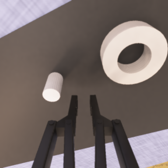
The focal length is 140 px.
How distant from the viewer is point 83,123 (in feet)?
0.721

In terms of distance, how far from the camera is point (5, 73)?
160mm

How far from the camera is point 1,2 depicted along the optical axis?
0.118m

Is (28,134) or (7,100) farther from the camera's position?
(28,134)

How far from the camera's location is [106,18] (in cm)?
12.6

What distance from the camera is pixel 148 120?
0.218 metres

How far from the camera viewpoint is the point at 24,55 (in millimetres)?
147

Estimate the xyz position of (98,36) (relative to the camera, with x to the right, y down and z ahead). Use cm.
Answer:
(1.4, -4.7, 13.6)

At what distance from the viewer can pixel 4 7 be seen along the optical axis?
0.394ft

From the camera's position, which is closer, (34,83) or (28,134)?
(34,83)

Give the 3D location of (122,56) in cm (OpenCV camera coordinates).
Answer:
(4.2, -3.0, 15.0)

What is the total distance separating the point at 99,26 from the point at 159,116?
6.53 inches

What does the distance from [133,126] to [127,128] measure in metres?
0.010

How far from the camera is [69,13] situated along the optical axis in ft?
0.404

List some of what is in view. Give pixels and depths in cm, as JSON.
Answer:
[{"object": "cap", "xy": [53, 87], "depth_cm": 13.9}]

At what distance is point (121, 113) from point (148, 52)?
0.104 metres

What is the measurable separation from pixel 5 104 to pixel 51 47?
11.3 centimetres
